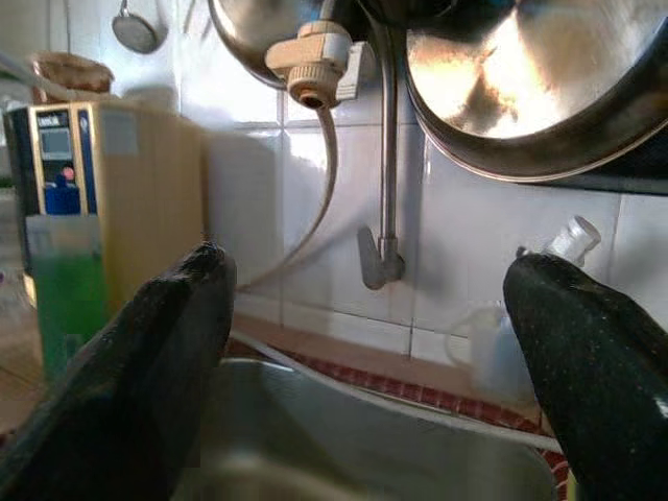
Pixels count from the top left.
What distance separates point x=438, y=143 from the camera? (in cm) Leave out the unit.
44.5
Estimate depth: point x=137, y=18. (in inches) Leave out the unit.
24.3
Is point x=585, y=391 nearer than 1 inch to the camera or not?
No
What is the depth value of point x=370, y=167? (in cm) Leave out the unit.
50.1
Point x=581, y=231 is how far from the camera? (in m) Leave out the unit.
0.337
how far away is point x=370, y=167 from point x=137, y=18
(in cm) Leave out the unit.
42.9
